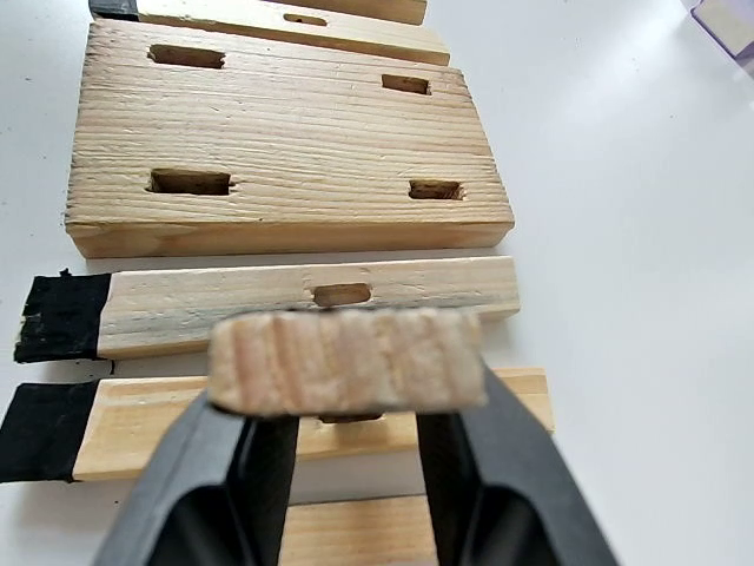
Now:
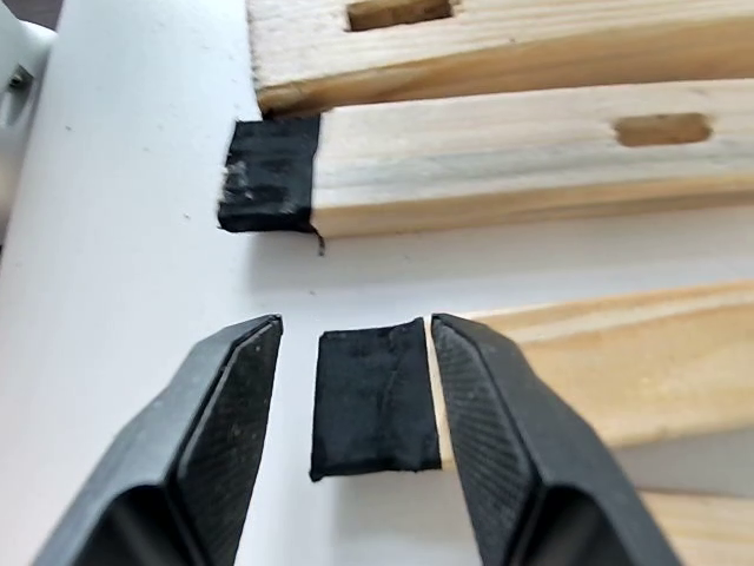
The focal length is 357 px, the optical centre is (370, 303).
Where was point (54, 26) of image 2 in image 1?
out of view
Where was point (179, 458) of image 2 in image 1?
on the gripper
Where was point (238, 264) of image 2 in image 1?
hidden
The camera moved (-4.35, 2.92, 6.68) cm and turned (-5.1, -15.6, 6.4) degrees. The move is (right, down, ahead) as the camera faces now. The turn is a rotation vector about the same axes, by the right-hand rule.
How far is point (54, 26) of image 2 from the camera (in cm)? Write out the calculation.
Match in image 1: out of view, so can't triangulate
Depth by eye ≈ 16.4 cm
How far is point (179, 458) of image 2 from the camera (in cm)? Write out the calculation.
Match in image 1: it moves with the camera, so can't triangulate
Depth by eye ≈ 5.5 cm
